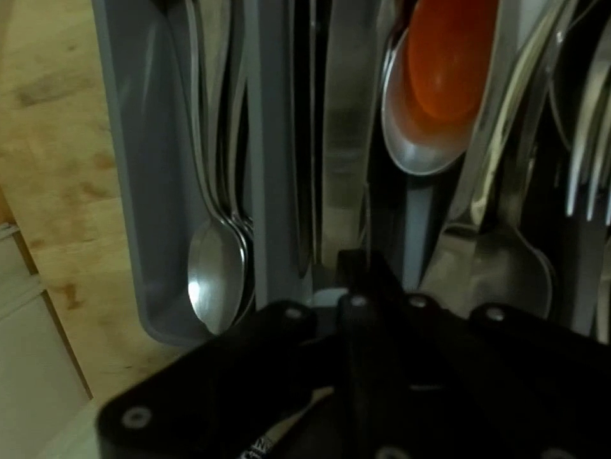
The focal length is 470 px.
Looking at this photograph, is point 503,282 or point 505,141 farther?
point 503,282

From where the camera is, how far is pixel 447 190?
0.180 m

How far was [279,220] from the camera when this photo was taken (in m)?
0.213

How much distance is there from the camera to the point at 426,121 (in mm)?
173

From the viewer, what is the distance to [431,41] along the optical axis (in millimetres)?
165

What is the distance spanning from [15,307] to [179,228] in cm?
154.3

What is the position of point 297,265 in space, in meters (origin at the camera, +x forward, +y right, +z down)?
(0.230, -0.004, 0.018)

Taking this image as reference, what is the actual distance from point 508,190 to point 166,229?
0.516 feet

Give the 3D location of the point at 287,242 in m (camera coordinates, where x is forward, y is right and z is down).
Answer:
(0.220, -0.009, 0.006)

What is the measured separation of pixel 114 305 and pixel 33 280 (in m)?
1.500

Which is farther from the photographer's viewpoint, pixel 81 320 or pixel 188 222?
pixel 81 320

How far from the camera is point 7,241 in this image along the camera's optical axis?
4.866ft

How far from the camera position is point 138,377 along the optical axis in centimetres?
31.8

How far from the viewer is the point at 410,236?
0.193 metres

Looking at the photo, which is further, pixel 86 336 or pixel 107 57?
pixel 86 336

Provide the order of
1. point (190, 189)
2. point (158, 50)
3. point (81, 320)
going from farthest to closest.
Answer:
1. point (81, 320)
2. point (190, 189)
3. point (158, 50)

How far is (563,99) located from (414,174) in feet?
0.183

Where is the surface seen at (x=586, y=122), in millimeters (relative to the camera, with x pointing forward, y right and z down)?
(162, 93, -35)

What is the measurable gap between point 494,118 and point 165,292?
17.4 cm

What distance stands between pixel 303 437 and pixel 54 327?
180.8 cm

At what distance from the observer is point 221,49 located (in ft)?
0.661

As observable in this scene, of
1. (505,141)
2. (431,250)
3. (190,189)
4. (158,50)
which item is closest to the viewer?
(505,141)

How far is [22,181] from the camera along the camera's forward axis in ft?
0.923
